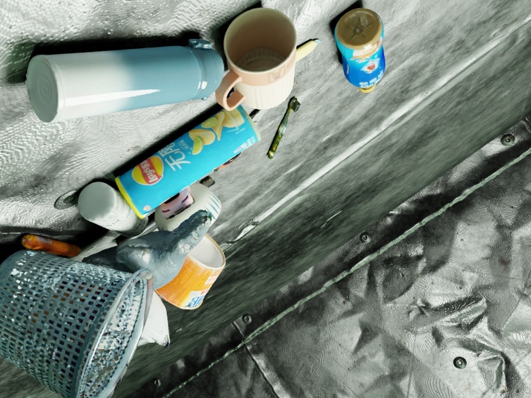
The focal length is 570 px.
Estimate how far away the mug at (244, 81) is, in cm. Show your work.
Edges: (256, 7), (256, 108)
True size across the line of sight ≈ 12.3 cm
Apparent size = 108 - 7 = 101 px
Depth = focal length · true size / apparent size = 570 · 12.3 / 101 = 69.4 cm
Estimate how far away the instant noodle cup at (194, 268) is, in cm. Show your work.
Edges: (218, 244), (168, 302)
True size across the line of sight ≈ 16.1 cm
Apparent size = √((218 - 168)² + (302 - 244)²) = 77 px
Depth = focal length · true size / apparent size = 570 · 16.1 / 77 = 119.2 cm
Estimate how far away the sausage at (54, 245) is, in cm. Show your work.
Edges: (21, 239), (80, 251)
True size across the line of sight ≈ 9.6 cm
Apparent size = √((80 - 21)² + (251 - 239)²) = 60 px
Depth = focal length · true size / apparent size = 570 · 9.6 / 60 = 91.2 cm
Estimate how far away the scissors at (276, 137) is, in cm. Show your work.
Edges: (216, 169), (296, 97)
True size across the line of sight ≈ 17.6 cm
Apparent size = √((296 - 216)² + (169 - 97)²) = 108 px
Depth = focal length · true size / apparent size = 570 · 17.6 / 108 = 92.9 cm
